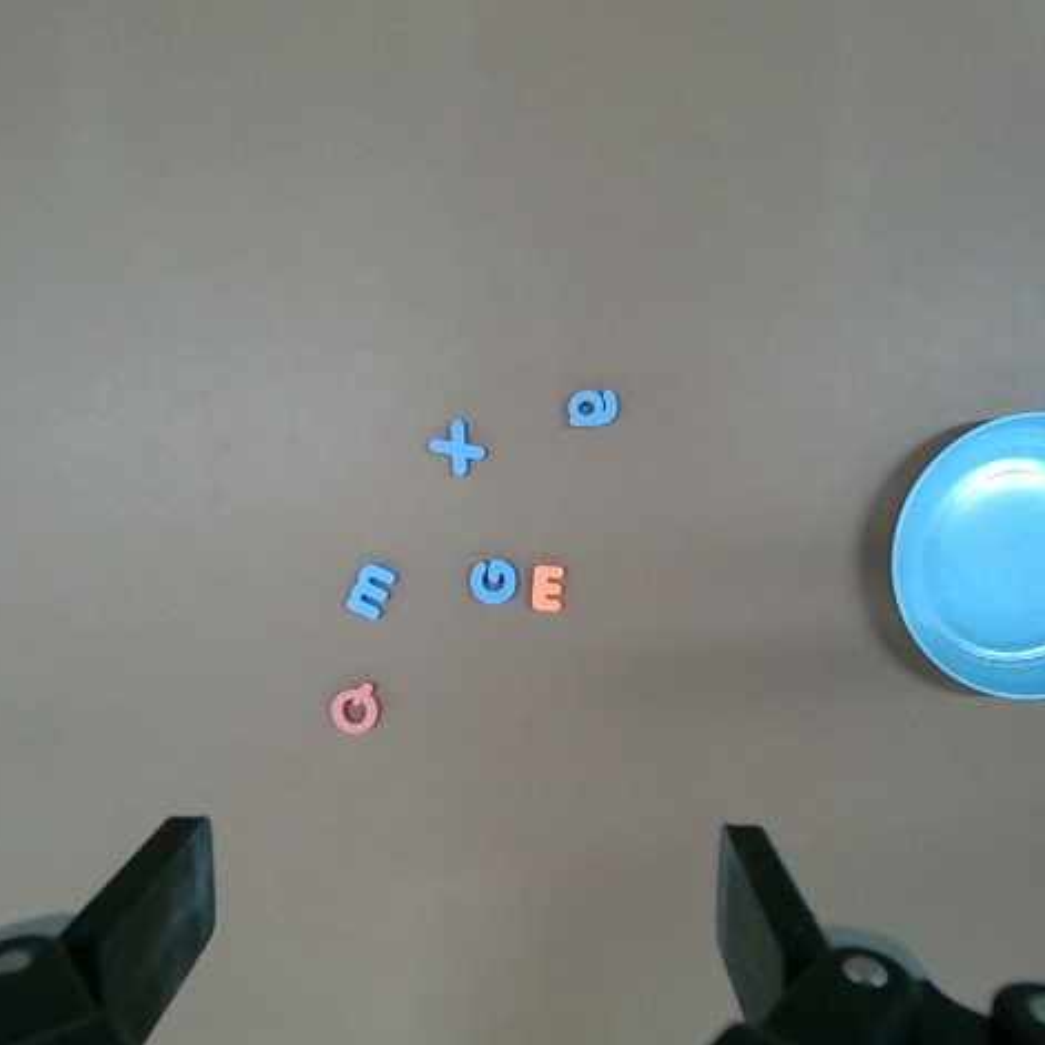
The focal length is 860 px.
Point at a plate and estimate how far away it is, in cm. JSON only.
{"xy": [1035, 564], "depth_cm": 60.9}
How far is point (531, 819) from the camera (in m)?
0.628
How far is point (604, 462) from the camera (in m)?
0.607
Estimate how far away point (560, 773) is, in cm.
62.5
